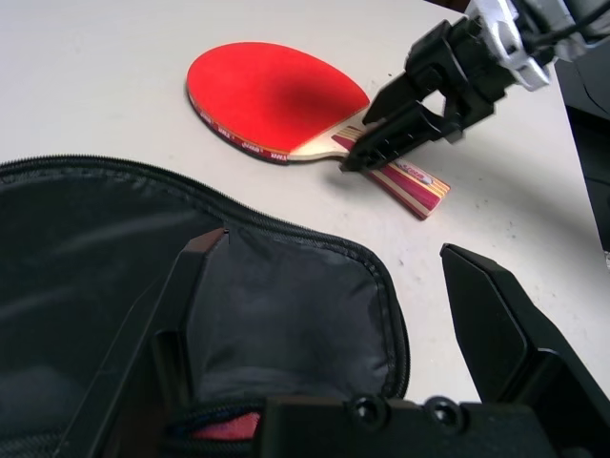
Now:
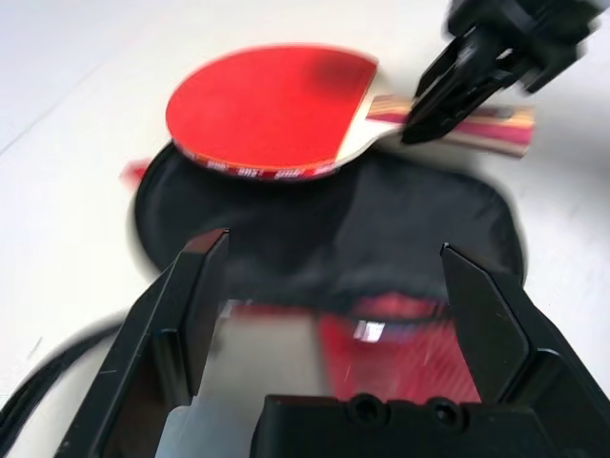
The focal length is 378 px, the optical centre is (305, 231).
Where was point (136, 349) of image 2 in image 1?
on the gripper
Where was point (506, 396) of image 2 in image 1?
on the gripper
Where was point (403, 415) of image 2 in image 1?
on the gripper
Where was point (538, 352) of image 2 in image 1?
on the gripper
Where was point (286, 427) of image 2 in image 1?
on the gripper
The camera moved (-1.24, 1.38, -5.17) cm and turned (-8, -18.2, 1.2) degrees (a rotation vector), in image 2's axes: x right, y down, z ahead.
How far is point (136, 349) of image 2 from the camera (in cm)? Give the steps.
Match in image 1: it moves with the camera, so can't triangulate
Estimated depth ≈ 7.3 cm
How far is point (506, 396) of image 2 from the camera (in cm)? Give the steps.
Match in image 1: it moves with the camera, so can't triangulate
Estimated depth ≈ 8.7 cm
